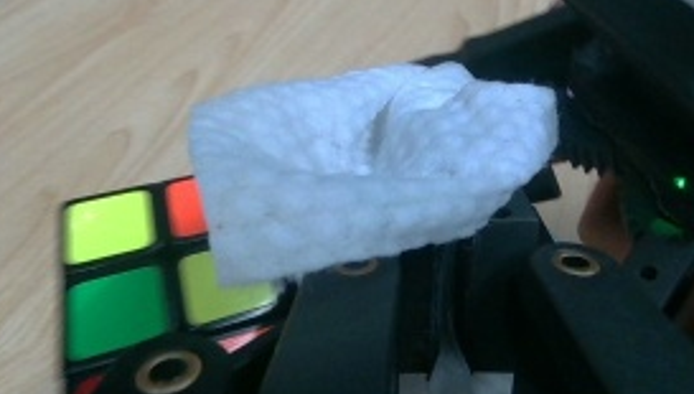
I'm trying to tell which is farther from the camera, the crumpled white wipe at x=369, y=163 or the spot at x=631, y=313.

the crumpled white wipe at x=369, y=163

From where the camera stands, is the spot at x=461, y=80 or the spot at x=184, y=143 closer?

the spot at x=461, y=80

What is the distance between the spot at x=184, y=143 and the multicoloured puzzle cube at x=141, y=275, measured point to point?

16.6 centimeters

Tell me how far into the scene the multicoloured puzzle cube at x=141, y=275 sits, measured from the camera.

10.3 centimeters

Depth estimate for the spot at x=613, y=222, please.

15.9 centimeters

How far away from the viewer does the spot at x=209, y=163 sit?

8.4 centimeters

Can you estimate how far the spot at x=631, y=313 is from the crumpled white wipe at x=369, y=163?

4.6 centimeters

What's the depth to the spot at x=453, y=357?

8.5 centimeters

